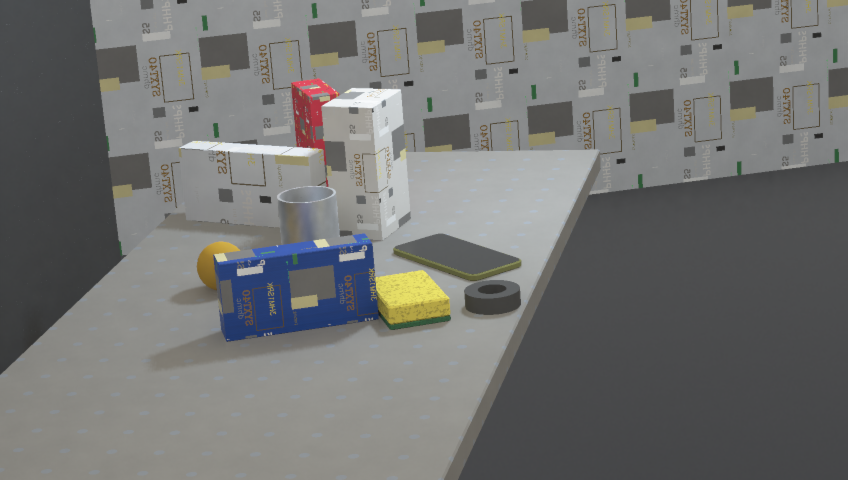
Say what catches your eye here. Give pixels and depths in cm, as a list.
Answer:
- box [296, 287]: 229.8 cm

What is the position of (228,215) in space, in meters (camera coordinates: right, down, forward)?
(-0.249, -0.031, 2.713)

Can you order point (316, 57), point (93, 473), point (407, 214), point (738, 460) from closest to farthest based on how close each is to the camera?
point (93, 473) < point (407, 214) < point (738, 460) < point (316, 57)

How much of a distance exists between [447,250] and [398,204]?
0.478ft

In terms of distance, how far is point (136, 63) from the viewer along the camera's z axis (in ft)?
17.82

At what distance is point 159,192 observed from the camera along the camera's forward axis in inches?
218.06

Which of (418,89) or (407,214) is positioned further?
(418,89)

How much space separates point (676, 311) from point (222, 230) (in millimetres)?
2325

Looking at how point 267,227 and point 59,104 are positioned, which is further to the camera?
point 59,104

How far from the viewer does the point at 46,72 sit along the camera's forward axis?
9.423 ft

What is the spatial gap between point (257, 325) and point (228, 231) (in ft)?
1.33

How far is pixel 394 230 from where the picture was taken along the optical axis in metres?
2.63

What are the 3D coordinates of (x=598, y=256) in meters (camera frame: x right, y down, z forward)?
(0.433, 0.041, 5.275)

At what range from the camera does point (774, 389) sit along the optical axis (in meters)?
4.37

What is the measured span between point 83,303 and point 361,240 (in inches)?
14.24

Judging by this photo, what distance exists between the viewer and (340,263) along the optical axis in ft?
7.55

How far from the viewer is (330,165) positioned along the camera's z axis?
8.522 ft

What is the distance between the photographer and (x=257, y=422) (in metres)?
2.07
